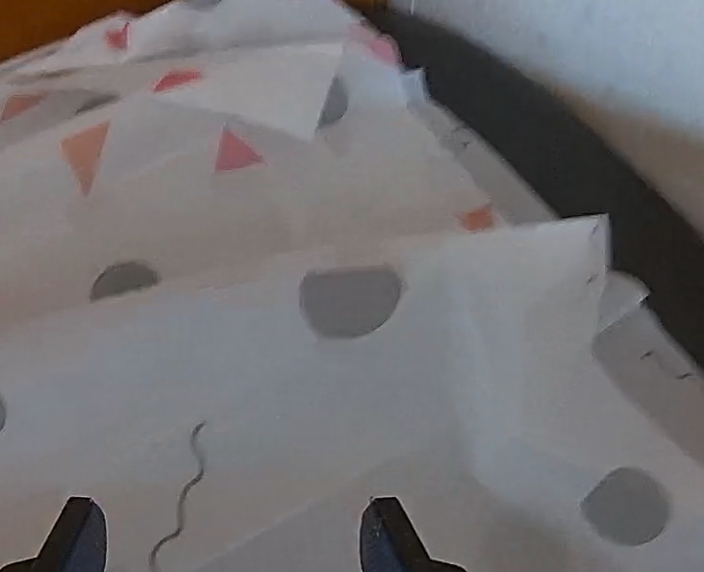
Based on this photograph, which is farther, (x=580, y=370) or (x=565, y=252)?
(x=580, y=370)

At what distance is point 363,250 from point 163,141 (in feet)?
0.436

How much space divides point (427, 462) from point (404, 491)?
0.012 metres

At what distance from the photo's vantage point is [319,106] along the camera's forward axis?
0.275m

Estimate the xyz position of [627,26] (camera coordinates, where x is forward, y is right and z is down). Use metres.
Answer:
(0.300, 0.169, -0.154)

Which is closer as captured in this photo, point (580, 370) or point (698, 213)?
point (580, 370)

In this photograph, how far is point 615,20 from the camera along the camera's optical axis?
1.003 ft

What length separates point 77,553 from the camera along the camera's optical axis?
8.5 centimetres

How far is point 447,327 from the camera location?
176 millimetres

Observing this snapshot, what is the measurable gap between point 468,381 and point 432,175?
0.449 feet

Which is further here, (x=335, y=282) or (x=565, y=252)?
(x=565, y=252)

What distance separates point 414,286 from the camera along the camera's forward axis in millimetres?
174

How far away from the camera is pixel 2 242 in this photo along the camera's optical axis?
9.21 inches

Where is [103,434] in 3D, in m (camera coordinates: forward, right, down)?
(0.177, -0.081, 0.048)

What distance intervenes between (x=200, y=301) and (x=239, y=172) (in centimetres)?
11.0

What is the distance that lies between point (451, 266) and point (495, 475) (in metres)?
0.068

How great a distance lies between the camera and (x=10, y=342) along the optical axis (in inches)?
6.59

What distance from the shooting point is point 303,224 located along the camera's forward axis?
0.260 meters

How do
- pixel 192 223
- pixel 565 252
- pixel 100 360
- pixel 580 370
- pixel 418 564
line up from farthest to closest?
pixel 192 223 → pixel 580 370 → pixel 565 252 → pixel 100 360 → pixel 418 564

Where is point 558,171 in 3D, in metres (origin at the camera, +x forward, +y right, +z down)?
(0.304, 0.113, -0.063)

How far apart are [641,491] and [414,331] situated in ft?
0.291

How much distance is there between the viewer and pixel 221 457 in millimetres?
182

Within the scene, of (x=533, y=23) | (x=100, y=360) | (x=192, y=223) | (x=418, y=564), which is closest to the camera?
(x=418, y=564)
